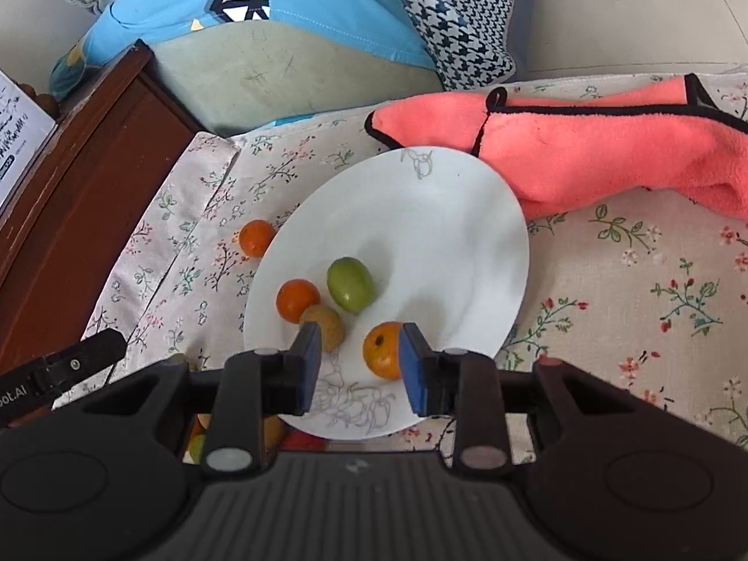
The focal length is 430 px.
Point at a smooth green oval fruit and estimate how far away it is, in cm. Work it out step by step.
Location: (350, 283)
Opposite edges: (335, 260), (365, 308)
Apparent size = √((365 − 335)² + (308 − 260)²) = 57 px
Actual size ≈ 3.4 cm
Depth = focal length × actual size ÷ apparent size = 430 × 3.4 ÷ 57 = 25.6 cm
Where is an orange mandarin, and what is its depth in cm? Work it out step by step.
Location: (297, 300)
Opposite edges: (279, 314), (312, 283)
Apparent size = √((312 − 279)² + (314 − 283)²) = 45 px
Actual size ≈ 2.9 cm
Depth = focal length × actual size ÷ apparent size = 430 × 2.9 ÷ 45 = 27.7 cm
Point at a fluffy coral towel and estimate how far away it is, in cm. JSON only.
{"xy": [622, 148], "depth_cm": 19.5}
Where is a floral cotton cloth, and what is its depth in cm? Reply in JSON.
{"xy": [680, 305], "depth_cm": 17.1}
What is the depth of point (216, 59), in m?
0.433
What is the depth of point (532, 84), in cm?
31.2
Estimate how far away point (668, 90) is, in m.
0.200
